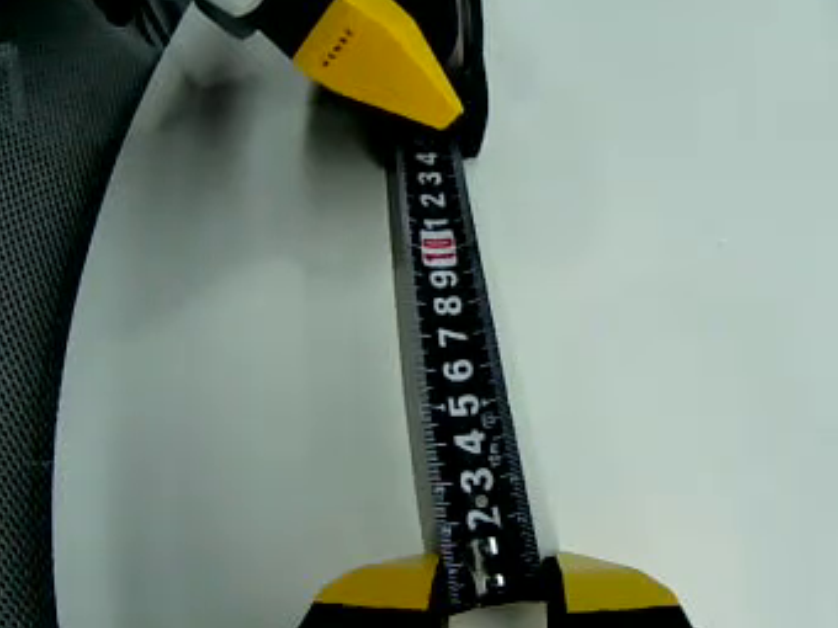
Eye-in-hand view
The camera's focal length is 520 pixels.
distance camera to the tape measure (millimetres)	131
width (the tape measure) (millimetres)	24
